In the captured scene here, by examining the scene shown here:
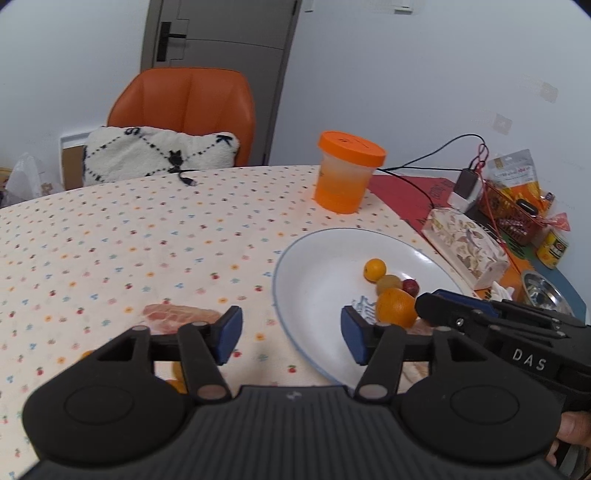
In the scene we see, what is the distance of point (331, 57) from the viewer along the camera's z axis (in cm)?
114.6

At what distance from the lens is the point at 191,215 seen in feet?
1.108

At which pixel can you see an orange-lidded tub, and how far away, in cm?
[347,173], 37.7 cm

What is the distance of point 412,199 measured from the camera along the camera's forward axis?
1.714 feet

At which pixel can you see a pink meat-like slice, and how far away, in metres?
[177, 315], 0.199 metres

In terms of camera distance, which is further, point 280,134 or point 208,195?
point 280,134

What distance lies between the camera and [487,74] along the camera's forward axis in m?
0.568

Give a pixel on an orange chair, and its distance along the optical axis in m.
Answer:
(184, 99), 0.735 m

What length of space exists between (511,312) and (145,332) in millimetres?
234

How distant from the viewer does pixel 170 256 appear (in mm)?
273

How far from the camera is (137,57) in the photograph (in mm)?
1032

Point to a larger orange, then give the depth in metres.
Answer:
(396, 307), 0.226 metres

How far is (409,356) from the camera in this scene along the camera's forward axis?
0.294ft

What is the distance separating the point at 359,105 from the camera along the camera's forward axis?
3.562 feet

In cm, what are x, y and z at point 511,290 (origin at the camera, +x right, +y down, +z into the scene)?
(31.0, 6.2, 29.4)

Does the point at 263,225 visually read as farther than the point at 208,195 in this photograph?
No

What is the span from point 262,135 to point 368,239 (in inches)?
65.05

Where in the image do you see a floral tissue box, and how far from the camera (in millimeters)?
(465,243), 340 millimeters

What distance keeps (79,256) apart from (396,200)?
20.42 inches

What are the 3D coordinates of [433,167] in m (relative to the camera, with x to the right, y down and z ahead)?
(0.498, -0.282, 0.858)

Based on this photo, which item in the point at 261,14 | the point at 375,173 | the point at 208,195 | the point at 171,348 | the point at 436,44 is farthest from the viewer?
the point at 261,14

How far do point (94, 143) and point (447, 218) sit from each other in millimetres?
871
